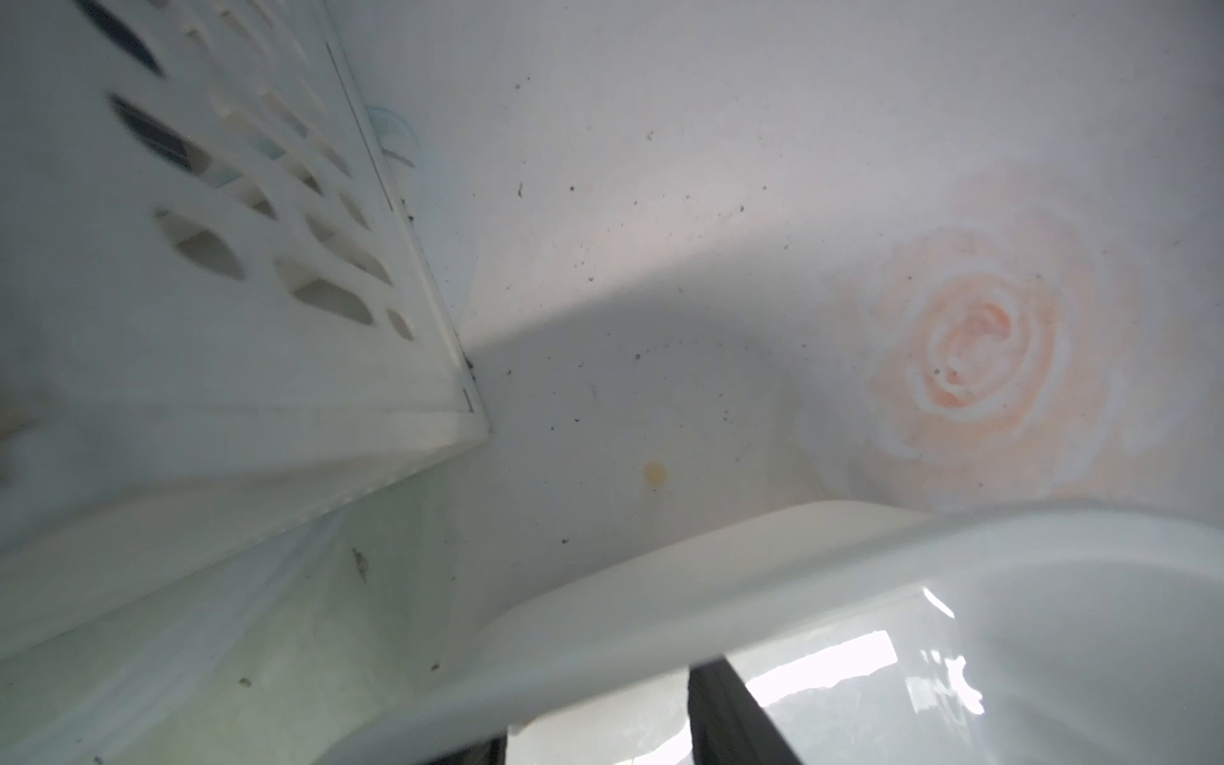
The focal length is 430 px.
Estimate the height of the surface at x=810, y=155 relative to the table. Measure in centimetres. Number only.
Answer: 0.0
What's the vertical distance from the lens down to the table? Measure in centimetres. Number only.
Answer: 11.0
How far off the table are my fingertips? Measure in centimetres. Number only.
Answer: 1.5
